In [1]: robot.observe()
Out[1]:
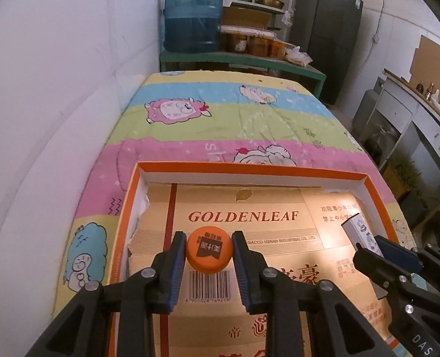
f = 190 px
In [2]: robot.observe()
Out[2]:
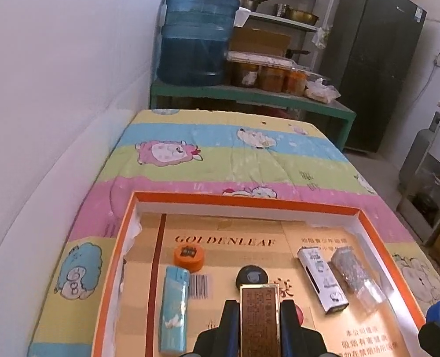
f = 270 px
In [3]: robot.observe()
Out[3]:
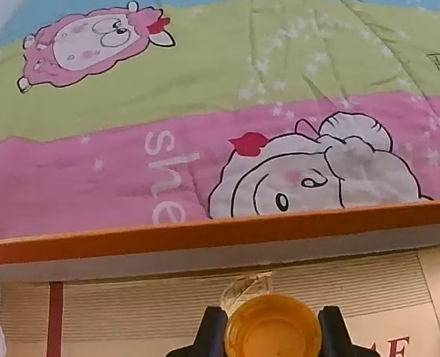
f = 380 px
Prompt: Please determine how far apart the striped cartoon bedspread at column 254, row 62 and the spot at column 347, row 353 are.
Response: Approximately 7.0 in.

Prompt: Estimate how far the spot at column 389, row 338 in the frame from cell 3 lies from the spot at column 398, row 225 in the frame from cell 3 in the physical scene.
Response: Approximately 1.6 in.

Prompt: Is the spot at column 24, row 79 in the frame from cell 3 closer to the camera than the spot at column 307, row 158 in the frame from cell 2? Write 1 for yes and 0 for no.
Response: 1

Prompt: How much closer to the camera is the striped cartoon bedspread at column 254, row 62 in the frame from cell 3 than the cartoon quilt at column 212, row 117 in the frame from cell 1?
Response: 3.6 in.

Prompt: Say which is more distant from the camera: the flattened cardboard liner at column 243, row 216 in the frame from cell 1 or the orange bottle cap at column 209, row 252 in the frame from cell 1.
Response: The flattened cardboard liner.

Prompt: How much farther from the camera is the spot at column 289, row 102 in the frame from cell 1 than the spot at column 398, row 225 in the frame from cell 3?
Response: 11.3 in.

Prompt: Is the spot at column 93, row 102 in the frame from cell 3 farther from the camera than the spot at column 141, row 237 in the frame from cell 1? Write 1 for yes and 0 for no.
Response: 1

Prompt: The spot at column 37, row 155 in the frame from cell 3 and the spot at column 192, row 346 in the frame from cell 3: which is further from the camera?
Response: The spot at column 37, row 155 in the frame from cell 3.

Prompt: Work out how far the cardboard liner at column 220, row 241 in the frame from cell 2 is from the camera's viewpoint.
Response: Approximately 11.6 in.

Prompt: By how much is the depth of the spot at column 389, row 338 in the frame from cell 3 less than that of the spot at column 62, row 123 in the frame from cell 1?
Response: 1.3 in.

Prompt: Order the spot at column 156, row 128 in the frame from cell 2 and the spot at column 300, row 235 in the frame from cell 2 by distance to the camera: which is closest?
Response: The spot at column 300, row 235 in the frame from cell 2.

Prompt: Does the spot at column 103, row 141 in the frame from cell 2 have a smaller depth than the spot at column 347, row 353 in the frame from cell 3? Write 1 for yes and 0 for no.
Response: 0

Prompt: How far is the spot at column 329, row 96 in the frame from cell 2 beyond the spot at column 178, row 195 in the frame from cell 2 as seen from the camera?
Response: Approximately 27.8 in.

